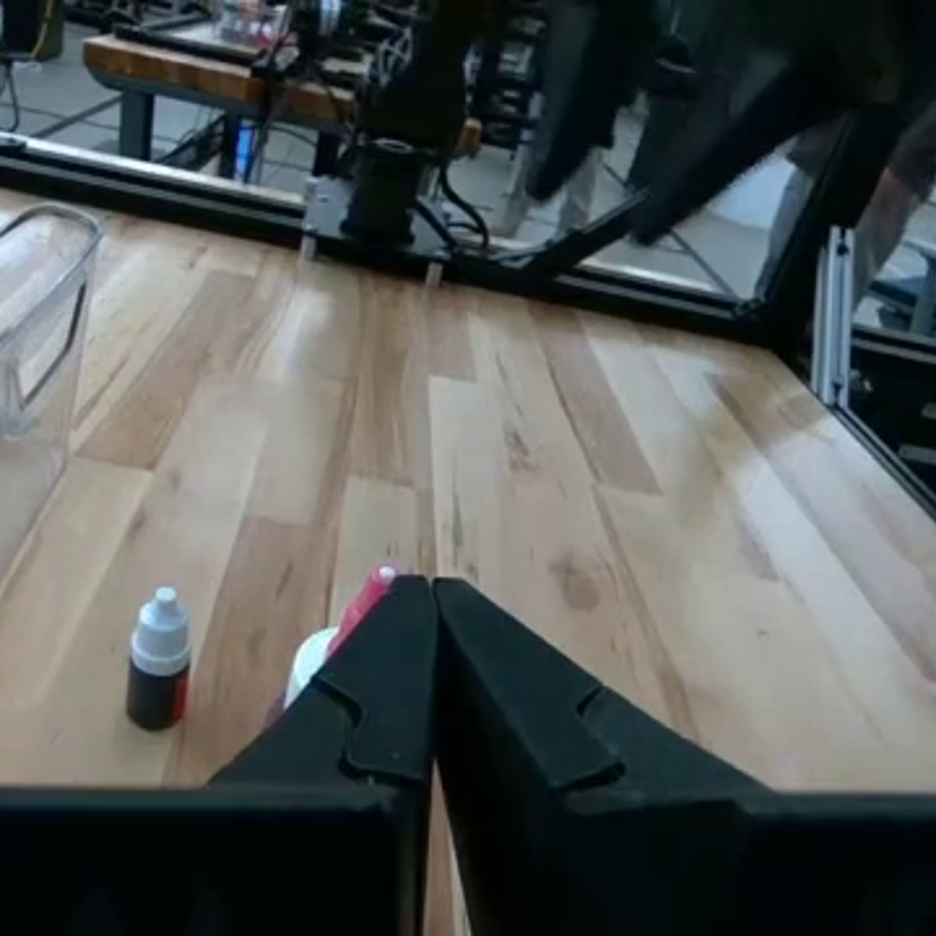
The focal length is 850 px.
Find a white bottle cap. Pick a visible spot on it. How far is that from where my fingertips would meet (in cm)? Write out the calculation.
Where the fingertips would meet: at (443, 624), depth ≈ 11.0 cm
White bottle cap: at (159, 648), depth ≈ 25.5 cm
Forward = object depth − fingertip depth = 25.5 − 11.0 = 14.5 cm
Right of the fingertips ≈ -7.3 cm
Down from the fingertips ≈ 3.3 cm
Distance = √(forward² + right² + down²) = √(14.5² + (-7.3)² + 3.3²) = 16.6 cm
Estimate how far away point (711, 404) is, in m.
0.61
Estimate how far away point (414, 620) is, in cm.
8.9
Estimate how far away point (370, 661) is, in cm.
7.9
